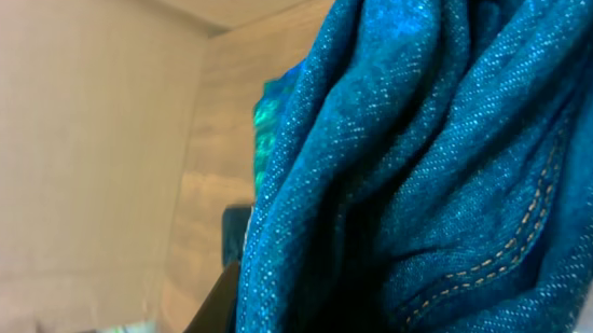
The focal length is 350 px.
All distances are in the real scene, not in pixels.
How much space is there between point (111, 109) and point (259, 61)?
0.366 meters

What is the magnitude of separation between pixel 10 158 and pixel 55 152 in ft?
0.264

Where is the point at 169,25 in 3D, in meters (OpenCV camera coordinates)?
(-0.323, -0.361, 0.859)

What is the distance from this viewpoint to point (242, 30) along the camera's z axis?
0.831 metres

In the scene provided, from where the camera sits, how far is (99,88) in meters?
0.764

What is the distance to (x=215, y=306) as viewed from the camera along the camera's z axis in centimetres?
6.7

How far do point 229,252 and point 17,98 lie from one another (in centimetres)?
52.6

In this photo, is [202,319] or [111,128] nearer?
[202,319]

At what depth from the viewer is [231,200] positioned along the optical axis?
758mm

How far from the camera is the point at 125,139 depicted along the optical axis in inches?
32.35

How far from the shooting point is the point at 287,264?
0.200ft

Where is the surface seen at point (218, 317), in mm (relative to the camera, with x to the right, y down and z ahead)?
(-14, 27, 63)

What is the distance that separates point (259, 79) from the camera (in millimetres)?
751

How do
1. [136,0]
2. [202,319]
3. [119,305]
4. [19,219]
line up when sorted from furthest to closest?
[119,305] → [136,0] → [19,219] → [202,319]

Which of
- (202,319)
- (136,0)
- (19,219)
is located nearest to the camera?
(202,319)

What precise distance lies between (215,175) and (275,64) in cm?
29.3

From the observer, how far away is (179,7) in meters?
0.770

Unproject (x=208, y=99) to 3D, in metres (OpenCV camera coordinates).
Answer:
(-0.230, -0.175, 0.897)

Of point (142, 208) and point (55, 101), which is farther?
point (142, 208)

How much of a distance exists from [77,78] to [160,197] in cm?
34.9

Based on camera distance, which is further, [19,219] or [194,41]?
[194,41]

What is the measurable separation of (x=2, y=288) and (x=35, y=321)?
0.357ft

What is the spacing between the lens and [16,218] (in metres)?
0.686
